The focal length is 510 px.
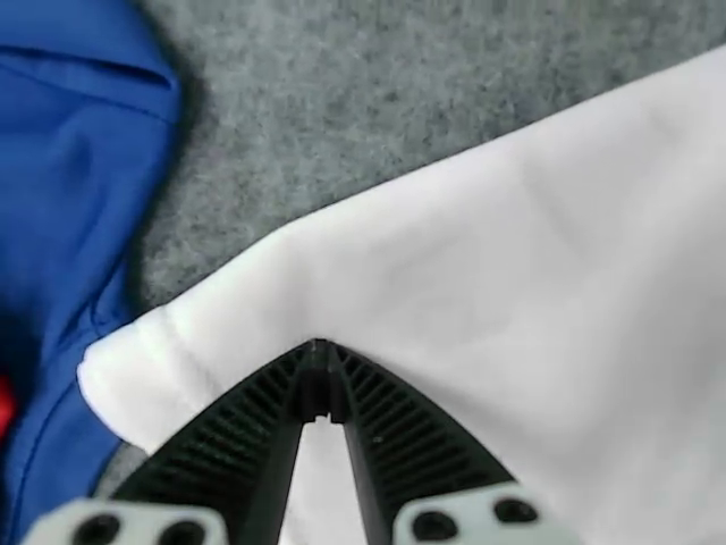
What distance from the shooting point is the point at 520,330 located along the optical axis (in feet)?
0.376

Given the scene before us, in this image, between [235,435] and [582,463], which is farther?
[582,463]

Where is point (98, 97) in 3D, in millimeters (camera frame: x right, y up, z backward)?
(-52, 35, -107)

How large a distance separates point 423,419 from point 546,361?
35 millimetres

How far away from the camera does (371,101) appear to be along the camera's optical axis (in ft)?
0.360

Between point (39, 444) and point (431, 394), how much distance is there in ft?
0.313

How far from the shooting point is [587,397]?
0.116m

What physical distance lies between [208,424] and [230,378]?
0.067ft

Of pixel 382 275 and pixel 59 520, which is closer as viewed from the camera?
pixel 59 520

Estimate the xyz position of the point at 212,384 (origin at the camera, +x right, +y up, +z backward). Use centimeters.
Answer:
(-3.1, -2.6, -11.5)

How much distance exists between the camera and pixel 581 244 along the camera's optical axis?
11.0 cm

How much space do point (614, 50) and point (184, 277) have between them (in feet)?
0.341

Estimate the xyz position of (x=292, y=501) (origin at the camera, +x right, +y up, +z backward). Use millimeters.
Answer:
(-14, -58, -128)

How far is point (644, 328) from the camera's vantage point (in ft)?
0.368

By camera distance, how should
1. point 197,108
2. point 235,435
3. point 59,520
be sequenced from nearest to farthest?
1. point 59,520
2. point 235,435
3. point 197,108

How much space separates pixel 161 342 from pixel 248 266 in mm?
25

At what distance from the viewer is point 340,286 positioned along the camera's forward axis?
113 mm

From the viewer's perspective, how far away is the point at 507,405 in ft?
0.384

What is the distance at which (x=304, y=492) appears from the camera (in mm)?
127

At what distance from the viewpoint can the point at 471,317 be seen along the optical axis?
11.4 cm

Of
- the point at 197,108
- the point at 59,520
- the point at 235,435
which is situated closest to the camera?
the point at 59,520

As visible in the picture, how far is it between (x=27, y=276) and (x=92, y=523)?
7.1cm

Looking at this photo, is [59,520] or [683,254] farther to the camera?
[683,254]
